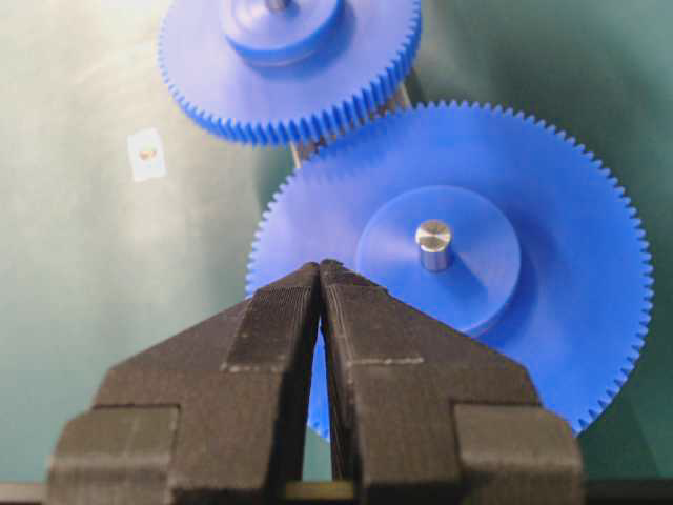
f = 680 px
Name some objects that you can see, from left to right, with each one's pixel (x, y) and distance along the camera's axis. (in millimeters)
- blue plastic gear: [245, 72]; 279 mm
- metal bar: [400, 100]; 322 mm
- metal shaft: [433, 237]; 228 mm
- blue plastic gear: [576, 316]; 237 mm

